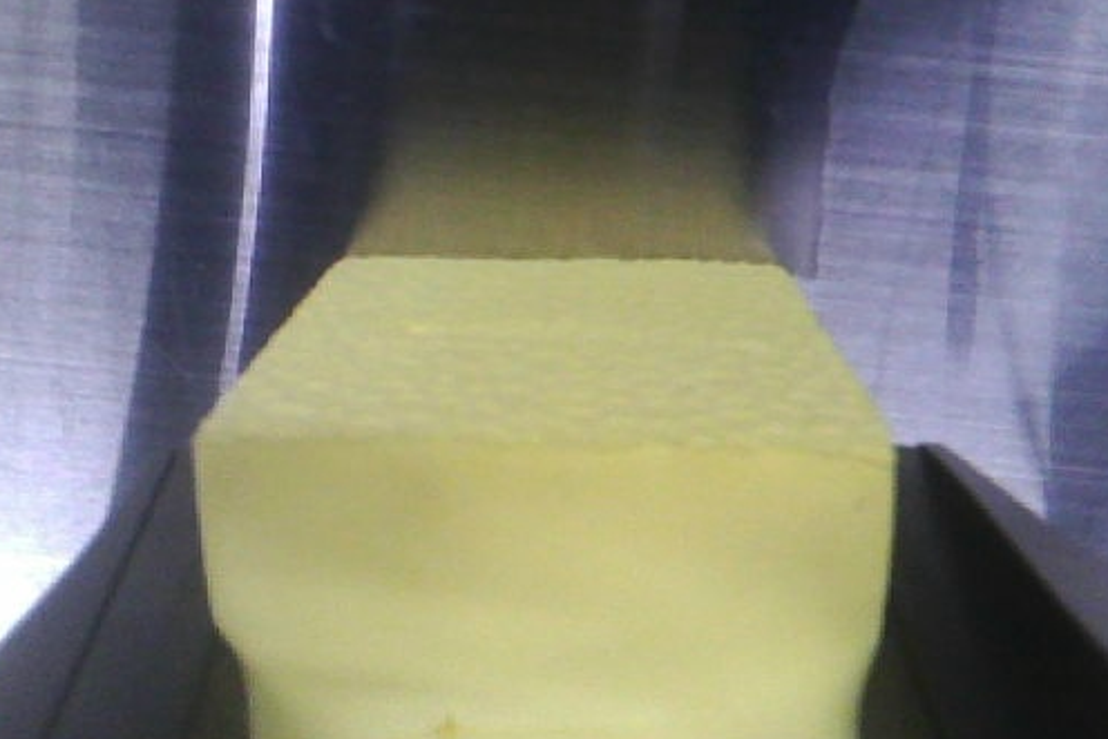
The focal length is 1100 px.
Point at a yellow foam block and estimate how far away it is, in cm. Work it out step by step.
Position in the image: (543, 519)
Opposite edges: (204, 528), (890, 528)
Span in pixels = 890 - 204 = 686 px
Actual span ≈ 5.0 cm
Depth = focal length · actual span / span in pixels = 1100 · 5.0 / 686 = 8.0 cm
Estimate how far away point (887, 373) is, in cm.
15.4
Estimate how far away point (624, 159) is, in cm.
14.9
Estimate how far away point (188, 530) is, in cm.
8.9
